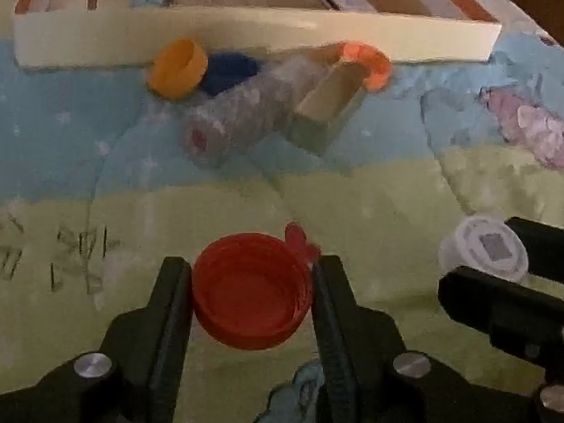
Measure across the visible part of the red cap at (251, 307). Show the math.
Physical size ≈ 2.9 cm
Edge pixels: (251, 233), (251, 349)
Apparent size = 349 − 233 = 116 px
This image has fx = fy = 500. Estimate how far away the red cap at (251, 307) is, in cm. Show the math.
Distance from the camera = focal length × physical size / apparent size = 500 × 2.9 / 116 = 12.5 cm
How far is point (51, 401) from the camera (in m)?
0.068
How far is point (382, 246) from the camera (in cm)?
18.6
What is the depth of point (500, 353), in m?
0.152
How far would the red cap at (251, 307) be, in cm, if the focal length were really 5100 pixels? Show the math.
Distance from the camera = focal length × physical size / apparent size = 5100 × 2.9 / 116 = 127.5 cm
